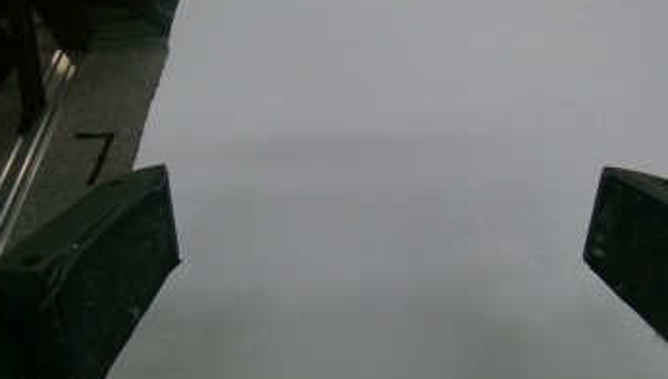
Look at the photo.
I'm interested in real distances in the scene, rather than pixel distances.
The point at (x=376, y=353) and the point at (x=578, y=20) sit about 19 cm from each other.
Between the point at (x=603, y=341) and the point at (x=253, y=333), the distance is 10 cm.
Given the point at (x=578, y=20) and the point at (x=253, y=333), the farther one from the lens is the point at (x=578, y=20).
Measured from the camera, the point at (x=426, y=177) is 16 cm away.
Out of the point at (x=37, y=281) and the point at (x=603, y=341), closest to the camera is the point at (x=37, y=281).
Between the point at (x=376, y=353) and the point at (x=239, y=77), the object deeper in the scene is the point at (x=239, y=77).
